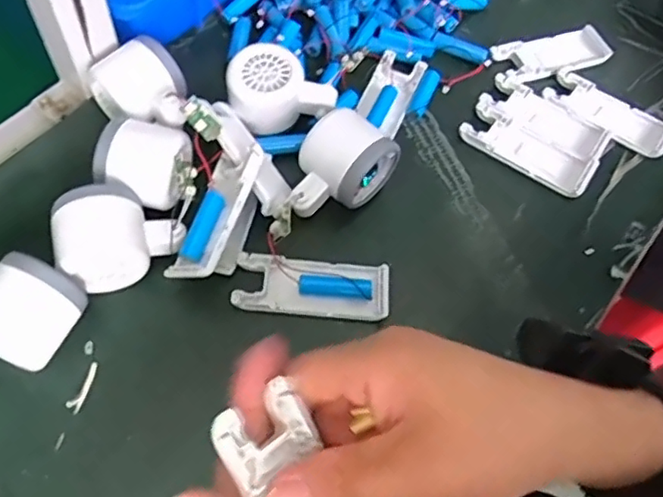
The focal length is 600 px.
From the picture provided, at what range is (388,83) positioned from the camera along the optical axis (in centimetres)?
51.1

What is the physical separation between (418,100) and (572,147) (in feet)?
0.43

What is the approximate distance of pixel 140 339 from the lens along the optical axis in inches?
15.51

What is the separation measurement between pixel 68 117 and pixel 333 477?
0.36 m

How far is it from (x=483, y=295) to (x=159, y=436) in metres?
0.24

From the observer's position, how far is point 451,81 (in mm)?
527

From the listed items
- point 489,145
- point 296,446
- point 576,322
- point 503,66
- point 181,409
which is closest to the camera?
point 296,446

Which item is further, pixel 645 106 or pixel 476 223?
pixel 645 106

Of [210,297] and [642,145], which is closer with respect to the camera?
[210,297]

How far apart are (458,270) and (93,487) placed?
11.00 inches

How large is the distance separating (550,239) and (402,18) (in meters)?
0.24

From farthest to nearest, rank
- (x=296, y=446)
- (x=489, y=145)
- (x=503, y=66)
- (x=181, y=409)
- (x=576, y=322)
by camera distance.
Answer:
(x=503, y=66) > (x=489, y=145) > (x=576, y=322) > (x=181, y=409) > (x=296, y=446)

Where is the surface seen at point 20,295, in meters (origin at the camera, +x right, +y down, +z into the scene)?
(-0.184, 0.027, 0.349)

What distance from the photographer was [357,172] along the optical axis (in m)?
0.44

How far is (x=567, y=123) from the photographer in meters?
0.51

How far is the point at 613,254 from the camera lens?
0.46 m

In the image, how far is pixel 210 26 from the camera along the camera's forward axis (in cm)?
52.4

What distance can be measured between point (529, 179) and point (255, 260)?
22.8 centimetres

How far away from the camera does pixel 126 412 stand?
378 mm

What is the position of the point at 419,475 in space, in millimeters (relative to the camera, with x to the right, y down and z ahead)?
(33, 85, 233)

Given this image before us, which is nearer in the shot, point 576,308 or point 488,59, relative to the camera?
point 576,308

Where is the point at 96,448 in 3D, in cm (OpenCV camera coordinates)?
(-14.3, 12.1, 36.6)

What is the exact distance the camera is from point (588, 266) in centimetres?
45.4
